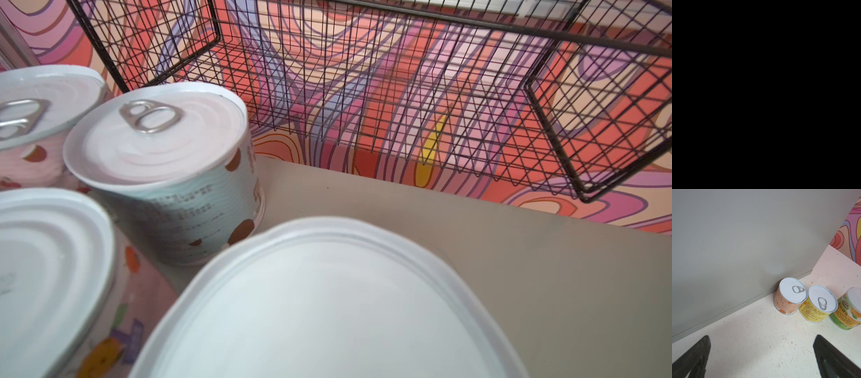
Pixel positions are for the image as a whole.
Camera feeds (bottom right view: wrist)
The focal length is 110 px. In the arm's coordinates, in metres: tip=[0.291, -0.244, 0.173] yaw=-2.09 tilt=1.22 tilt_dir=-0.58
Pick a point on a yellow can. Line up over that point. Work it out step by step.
Yellow can: pixel (817, 306)
Going straight down, the gripper lands at: (748, 367)
Gap right in the picture ~ 0.153 m
Gap up in the picture ~ 0.103 m
Picture right, in the arm's axes = (cos(yaw), sin(yaw)) = (cos(-2.09), sin(-2.09)) = (-0.496, -0.868)
Picture up, in the arm's axes = (-sin(yaw), cos(yaw)) = (0.868, -0.496)
Move = gap right * picture right + gap up * picture up = 0.153 * (-0.496, -0.868) + 0.103 * (0.868, -0.496) = (0.014, -0.184) m
New position = tip + move = (0.291, -0.244) + (0.014, -0.184) = (0.305, -0.428) m
Length of the move = sqrt(0.014**2 + (-0.184)**2) = 0.185 m
Lined up before the move (within 0.02 m)? 0.185 >= 0.02, so no
